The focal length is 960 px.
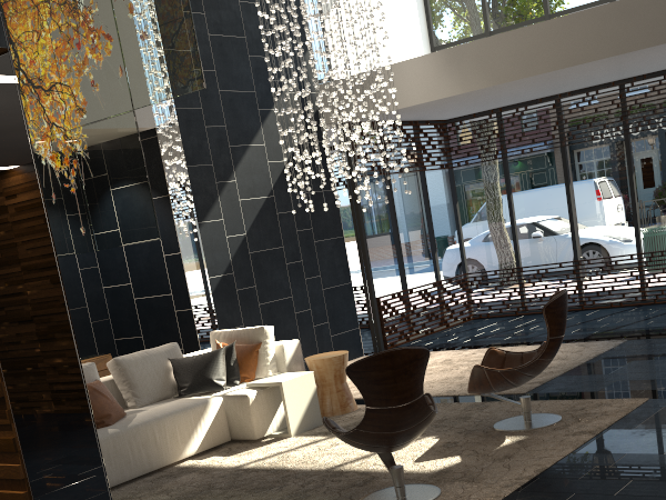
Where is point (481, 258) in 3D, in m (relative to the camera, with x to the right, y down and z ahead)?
(2.10, 0.12, 13.62)

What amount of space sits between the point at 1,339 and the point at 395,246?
9544mm

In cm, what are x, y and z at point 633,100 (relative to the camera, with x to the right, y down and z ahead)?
(368, -180, 1198)

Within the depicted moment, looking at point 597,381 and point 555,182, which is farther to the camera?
point 555,182

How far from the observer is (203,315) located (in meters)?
9.81

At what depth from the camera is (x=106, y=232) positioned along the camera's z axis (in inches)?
184

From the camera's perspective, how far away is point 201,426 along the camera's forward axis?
24.7 feet

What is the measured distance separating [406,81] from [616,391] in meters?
5.18

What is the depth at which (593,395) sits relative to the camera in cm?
732

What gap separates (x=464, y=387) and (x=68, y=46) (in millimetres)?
5033

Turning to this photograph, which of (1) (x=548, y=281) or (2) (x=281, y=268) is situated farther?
(1) (x=548, y=281)

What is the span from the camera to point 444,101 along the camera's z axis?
11407 millimetres

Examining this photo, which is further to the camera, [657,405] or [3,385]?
[657,405]

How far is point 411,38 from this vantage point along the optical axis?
43.9 feet

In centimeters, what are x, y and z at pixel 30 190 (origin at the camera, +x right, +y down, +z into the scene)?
(-101, -19, 338)

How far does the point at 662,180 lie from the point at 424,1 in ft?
13.6

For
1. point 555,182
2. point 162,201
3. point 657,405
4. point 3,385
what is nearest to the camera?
point 3,385

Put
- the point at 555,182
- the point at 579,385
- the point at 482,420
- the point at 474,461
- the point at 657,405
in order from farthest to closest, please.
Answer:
the point at 555,182 > the point at 579,385 > the point at 482,420 > the point at 657,405 > the point at 474,461

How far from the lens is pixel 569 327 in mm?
11318

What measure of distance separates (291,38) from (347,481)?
264 inches

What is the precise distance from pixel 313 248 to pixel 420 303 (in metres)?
2.07

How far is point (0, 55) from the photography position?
3.37m

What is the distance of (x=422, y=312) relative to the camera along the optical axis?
1288 cm
